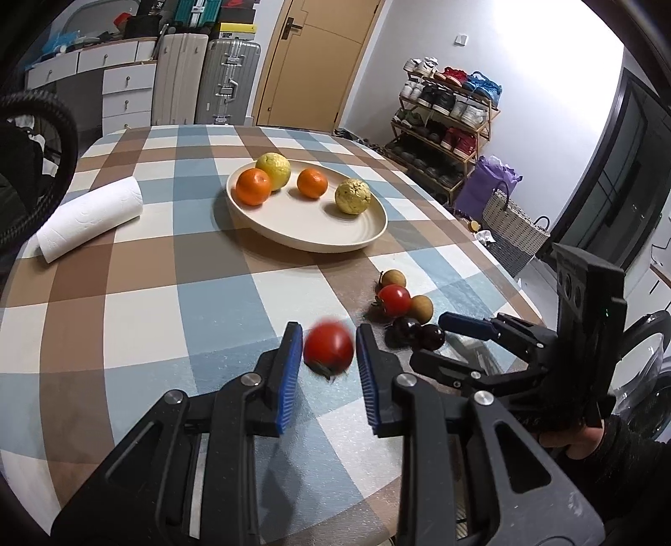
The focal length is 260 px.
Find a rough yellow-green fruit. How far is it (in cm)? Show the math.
Position in the image: (353, 196)
Edge pixels: (334, 193), (371, 200)
Apparent span = √((371 - 334)² + (200 - 193)²) = 38 px
Actual span ≈ 5.6 cm
Depth = focal length · actual span / apparent span = 260 · 5.6 / 38 = 38.3 cm
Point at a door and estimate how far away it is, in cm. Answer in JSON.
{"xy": [310, 63], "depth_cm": 213.4}
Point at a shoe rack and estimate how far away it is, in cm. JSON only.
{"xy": [445, 122], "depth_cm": 173.8}
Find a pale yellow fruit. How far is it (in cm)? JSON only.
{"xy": [275, 170], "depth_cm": 35.5}
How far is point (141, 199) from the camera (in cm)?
24.5
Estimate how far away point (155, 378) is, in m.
0.15
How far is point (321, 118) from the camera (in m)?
2.71
